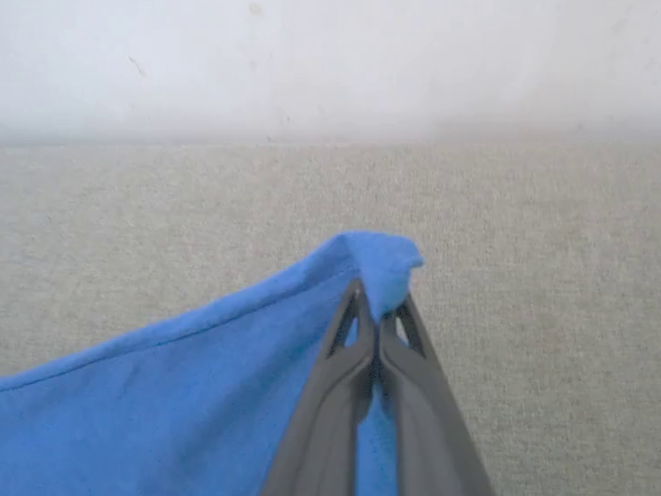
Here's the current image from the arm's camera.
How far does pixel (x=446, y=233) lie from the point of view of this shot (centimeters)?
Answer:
The camera is 25.7 centimeters from pixel (x=446, y=233).
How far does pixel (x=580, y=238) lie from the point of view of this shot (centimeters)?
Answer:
The camera is 24.3 centimeters from pixel (x=580, y=238).
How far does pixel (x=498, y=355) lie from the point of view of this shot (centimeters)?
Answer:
The camera is 21.2 centimeters from pixel (x=498, y=355).
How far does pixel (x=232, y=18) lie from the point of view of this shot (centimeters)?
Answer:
The camera is 34.1 centimeters from pixel (x=232, y=18).
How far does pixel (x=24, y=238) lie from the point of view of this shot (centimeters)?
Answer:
The camera is 31.1 centimeters from pixel (x=24, y=238).
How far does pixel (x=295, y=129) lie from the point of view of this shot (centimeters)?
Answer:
The camera is 44.0 centimeters from pixel (x=295, y=129).
